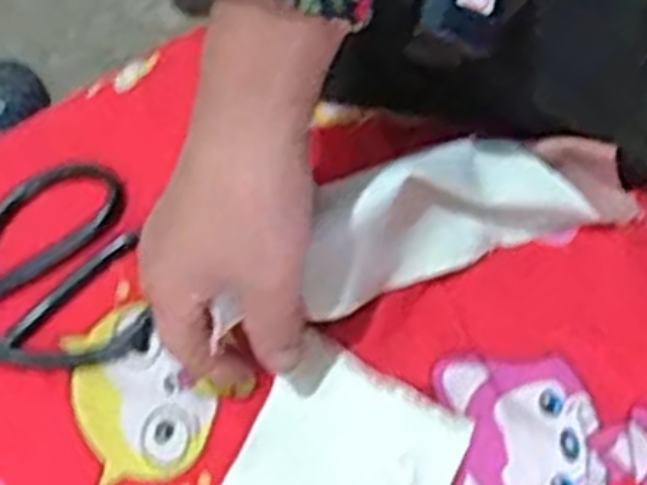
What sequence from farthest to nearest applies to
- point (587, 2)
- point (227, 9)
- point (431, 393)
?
point (431, 393) → point (587, 2) → point (227, 9)

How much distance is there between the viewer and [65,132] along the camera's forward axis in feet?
1.687

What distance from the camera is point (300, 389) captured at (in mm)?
439

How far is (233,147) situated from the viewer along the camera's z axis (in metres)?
0.354

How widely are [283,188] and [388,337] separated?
4.20 inches

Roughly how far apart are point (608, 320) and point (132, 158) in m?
0.232

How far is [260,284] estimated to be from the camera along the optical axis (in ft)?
1.240

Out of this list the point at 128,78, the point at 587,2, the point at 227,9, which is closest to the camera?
the point at 227,9

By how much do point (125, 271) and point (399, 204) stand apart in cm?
13.3

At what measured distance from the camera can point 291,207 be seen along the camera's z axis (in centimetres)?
36.8

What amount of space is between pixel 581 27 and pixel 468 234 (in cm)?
10.1

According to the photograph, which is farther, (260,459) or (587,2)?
(260,459)

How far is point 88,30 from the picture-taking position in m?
1.058

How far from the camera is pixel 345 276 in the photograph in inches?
16.08

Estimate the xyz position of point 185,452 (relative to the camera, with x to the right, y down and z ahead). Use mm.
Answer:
(-58, 89, 443)

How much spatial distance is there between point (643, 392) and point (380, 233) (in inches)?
5.04

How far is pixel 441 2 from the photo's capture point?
0.361m

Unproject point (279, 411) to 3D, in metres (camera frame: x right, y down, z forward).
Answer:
(-0.019, 0.072, 0.441)

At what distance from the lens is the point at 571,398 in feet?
1.391

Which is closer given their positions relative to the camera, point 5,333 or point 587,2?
point 587,2

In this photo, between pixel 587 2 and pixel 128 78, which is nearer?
pixel 587 2

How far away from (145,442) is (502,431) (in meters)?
0.152

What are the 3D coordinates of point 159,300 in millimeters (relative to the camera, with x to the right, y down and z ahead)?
(-60, 21, 385)
